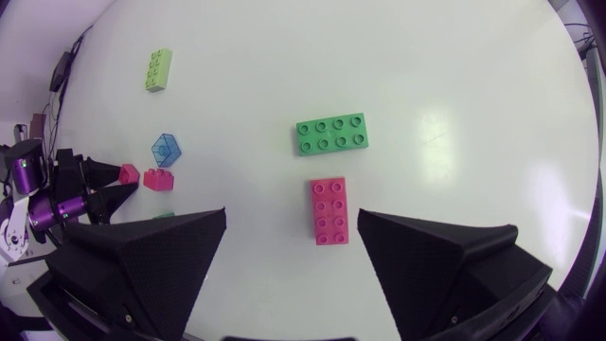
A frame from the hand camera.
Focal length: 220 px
In a NumPy image array indexed as img[row, col] with row 0 at the top, is the row index of the green brick seen at (330, 134) larger than that of the red brick seen at (329, 210)?
=> no
Tearing strips off a print of this image starting at its top, which of the red brick seen at (329, 210) or the green brick seen at (330, 134) is torn away first?
=> the green brick
